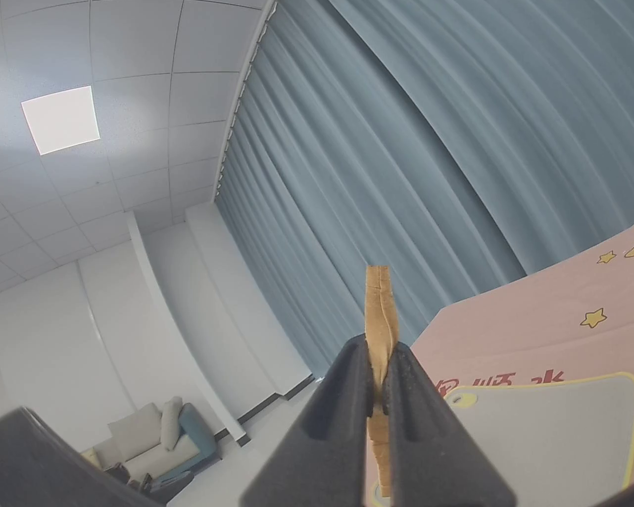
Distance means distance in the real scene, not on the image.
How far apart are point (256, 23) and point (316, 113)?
1.002m

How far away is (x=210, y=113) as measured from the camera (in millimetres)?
2243

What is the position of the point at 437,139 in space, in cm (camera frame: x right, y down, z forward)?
(50.9, -49.0, 95.3)

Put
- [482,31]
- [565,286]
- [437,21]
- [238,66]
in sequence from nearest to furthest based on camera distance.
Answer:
[565,286] < [482,31] < [437,21] < [238,66]

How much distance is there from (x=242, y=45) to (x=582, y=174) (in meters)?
2.382

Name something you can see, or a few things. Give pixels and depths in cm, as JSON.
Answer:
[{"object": "bread", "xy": [381, 306], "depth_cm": 10.1}]

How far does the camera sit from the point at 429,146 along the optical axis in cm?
96.0

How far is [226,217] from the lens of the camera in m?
3.631

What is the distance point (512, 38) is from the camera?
0.527 metres

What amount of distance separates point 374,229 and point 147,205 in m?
2.988

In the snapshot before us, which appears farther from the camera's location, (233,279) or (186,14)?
(233,279)

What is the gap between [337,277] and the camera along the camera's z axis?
195.5 cm

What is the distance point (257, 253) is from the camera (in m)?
3.140

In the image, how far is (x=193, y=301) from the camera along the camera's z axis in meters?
3.507

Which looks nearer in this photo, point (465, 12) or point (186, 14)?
point (465, 12)

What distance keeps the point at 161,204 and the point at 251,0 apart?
2.665 metres

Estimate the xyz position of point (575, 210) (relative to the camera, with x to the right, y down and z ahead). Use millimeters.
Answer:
(925, -120, 626)

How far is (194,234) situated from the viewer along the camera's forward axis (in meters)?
3.551
